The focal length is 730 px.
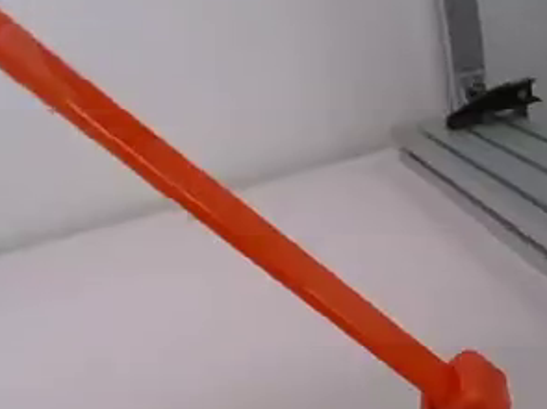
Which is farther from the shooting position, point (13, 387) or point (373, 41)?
point (373, 41)

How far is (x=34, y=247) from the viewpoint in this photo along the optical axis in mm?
870

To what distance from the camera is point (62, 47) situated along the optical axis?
810mm

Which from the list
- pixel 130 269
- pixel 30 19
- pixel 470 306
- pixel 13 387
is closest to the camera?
pixel 470 306

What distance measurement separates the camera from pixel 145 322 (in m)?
0.605

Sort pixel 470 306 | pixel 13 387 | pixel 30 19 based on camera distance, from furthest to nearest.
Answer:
1. pixel 30 19
2. pixel 13 387
3. pixel 470 306

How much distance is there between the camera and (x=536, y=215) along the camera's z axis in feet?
1.780

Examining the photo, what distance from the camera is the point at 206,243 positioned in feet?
2.448

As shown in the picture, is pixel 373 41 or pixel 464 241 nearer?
pixel 464 241

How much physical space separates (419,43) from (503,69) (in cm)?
10.1

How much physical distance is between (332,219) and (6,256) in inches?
15.50

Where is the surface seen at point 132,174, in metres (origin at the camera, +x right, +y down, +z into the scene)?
(-0.158, -0.031, 0.864)

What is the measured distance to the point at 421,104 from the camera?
870 mm

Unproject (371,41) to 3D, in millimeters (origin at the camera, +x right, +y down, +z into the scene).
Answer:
(113, -183, 841)

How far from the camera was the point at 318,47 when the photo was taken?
2.746 ft

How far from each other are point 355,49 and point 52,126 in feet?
1.128

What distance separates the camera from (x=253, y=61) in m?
0.835

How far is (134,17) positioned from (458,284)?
0.469 meters

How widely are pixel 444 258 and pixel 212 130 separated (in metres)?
0.368

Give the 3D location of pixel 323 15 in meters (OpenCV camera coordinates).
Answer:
(0.058, -0.206, 0.827)

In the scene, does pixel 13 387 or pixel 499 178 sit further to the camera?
pixel 499 178

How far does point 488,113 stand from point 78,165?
0.458m

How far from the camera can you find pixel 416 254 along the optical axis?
59.4 centimetres
